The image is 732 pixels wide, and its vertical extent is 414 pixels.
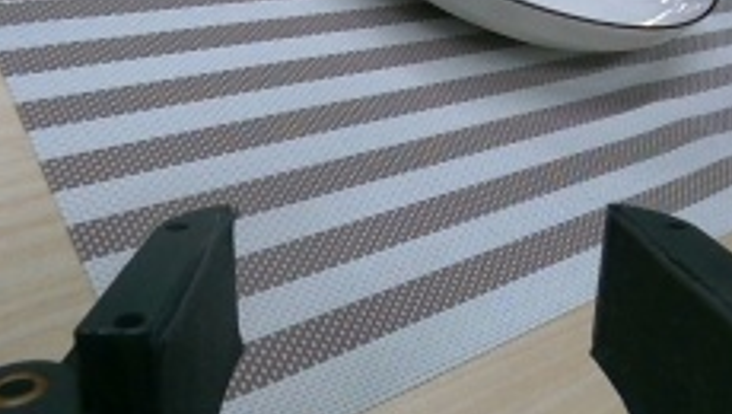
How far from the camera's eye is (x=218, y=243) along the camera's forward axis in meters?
0.091

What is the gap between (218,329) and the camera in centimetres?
9.1

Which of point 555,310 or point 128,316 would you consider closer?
point 128,316

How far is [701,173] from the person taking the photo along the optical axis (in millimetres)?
254

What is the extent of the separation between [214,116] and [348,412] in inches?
3.83

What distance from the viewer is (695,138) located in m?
0.269

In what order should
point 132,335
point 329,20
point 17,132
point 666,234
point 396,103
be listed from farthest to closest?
1. point 329,20
2. point 396,103
3. point 17,132
4. point 666,234
5. point 132,335

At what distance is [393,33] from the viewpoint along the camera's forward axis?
10.22 inches

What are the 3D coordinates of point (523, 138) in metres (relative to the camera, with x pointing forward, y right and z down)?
(0.238, 0.054, -0.024)

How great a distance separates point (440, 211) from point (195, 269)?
12.8 cm

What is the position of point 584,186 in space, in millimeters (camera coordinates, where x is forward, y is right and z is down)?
(230, 73, -7)

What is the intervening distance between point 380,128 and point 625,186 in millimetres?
88

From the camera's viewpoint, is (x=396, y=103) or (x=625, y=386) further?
(x=396, y=103)

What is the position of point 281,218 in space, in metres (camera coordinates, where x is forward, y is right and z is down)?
(0.184, -0.023, 0.003)

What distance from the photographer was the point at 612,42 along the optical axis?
0.823ft

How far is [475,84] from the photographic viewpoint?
25.2 centimetres

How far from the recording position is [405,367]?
0.164m

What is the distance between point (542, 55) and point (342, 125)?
0.106 meters

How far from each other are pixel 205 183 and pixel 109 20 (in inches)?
2.90

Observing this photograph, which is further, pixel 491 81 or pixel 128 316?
pixel 491 81

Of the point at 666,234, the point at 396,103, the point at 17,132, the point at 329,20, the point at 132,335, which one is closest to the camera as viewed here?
the point at 132,335

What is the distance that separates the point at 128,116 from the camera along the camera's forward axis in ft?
0.635

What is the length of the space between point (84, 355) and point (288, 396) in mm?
88
